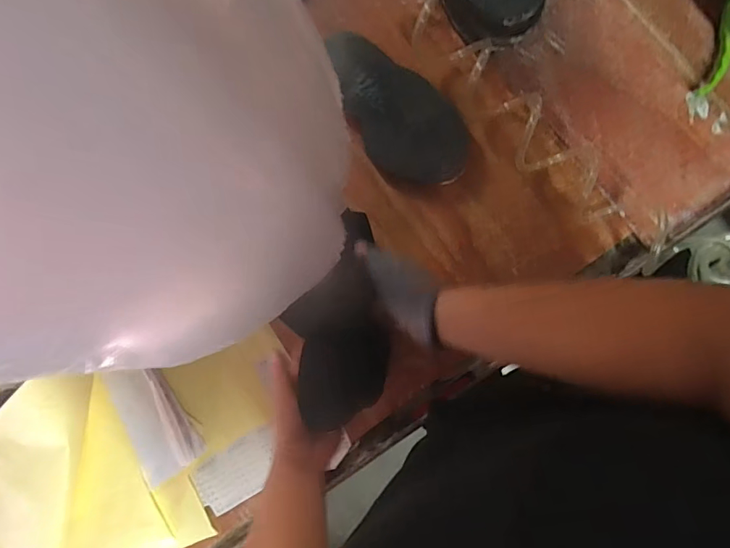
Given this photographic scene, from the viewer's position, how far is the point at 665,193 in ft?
1.58

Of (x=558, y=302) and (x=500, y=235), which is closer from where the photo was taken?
(x=558, y=302)

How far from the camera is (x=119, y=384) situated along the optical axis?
0.58m

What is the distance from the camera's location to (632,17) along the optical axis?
0.47 m

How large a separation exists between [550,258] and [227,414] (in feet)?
1.42

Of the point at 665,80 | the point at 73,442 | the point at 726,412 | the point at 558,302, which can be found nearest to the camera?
the point at 726,412

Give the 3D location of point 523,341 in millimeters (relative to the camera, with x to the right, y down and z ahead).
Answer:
(113, 49, 322)

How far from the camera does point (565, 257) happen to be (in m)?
0.50

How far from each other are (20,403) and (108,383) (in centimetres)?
9.0

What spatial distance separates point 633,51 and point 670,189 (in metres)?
0.15

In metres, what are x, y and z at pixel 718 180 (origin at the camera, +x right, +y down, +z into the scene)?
(0.371, -0.098, 0.471)

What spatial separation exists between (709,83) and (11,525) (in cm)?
98.3

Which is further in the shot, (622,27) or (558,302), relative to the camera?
(622,27)

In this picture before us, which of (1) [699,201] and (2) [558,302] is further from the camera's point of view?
(1) [699,201]

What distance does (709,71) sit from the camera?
465mm

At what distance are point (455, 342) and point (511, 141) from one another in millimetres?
263

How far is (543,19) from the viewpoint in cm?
49.0

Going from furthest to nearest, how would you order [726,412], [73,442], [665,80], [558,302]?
[73,442] → [665,80] → [558,302] → [726,412]

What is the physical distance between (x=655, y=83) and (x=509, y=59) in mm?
154

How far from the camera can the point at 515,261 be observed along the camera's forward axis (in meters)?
0.51

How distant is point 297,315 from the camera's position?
15.30 inches

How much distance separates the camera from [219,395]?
0.57 meters

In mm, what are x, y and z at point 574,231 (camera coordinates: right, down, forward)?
(229, -46, 490)
